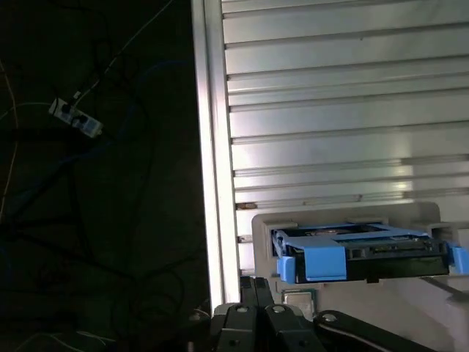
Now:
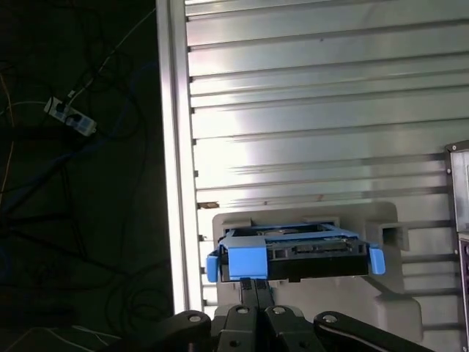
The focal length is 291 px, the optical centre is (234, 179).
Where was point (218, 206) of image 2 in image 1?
[256, 207]
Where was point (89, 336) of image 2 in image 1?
[94, 341]
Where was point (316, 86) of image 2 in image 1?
[356, 85]
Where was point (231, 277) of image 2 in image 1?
[307, 278]
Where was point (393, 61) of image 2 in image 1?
[433, 60]
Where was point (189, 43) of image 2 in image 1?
[226, 41]
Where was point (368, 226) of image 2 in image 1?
[414, 227]
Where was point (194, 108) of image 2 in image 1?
[231, 107]
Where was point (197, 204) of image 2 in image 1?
[235, 204]
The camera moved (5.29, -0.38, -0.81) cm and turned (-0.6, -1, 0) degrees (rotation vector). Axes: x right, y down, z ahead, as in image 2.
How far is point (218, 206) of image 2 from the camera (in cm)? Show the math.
Match in image 1: (256, 207)
Lens distortion: small
Corrected for the turn = (256, 207) rotated by (0.6, 1, 0) degrees = (261, 204)
Disparity in x = 261 − 218 = 43 px
Pixels from centre = 261 − 234 = 27 px
Depth = (focal length × move right − pixels from centre × move ahead) / disparity = (291 × 5.29 − 27 × (-0.81)) / 43 = (1539.39 − (-21.87)) / 43 = 1561.26 / 43 = 36.3 cm
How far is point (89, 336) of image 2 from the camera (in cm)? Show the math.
Match in image 1: (94, 341)
Lens distortion: small
Corrected for the turn = (94, 341) rotated by (0.6, 1, 0) degrees = (101, 336)
Disparity in x = 101 − 89 = 12 px
Pixels from centre = 101 − 234 = -133 px
Depth = (focal length × move right − pixels from centre × move ahead) / disparity = (291 × 5.29 − (-133) × (-0.81)) / 12 = (1539.39 − 107.73) / 12 = 1431.66 / 12 = 119.3 cm
